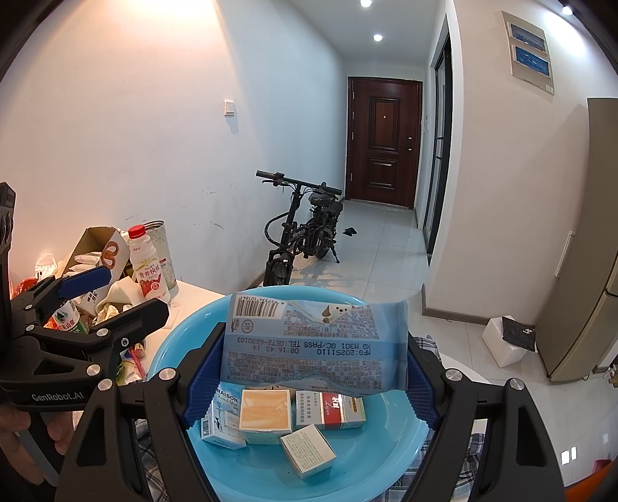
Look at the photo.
For this image, is the basin @ [181, 334] less than 40 centimeters away from the camera? True or false?
true

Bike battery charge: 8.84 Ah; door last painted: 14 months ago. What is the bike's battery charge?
The bike's battery charge is 8.84 Ah.

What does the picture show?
A black gripper holds a printed plastic packet over a blue basin of small boxes, with a black bike and a dark brown door in the hallway behind.

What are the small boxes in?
The blue basin.

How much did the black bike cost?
I can't tell the bike's price from a photo.

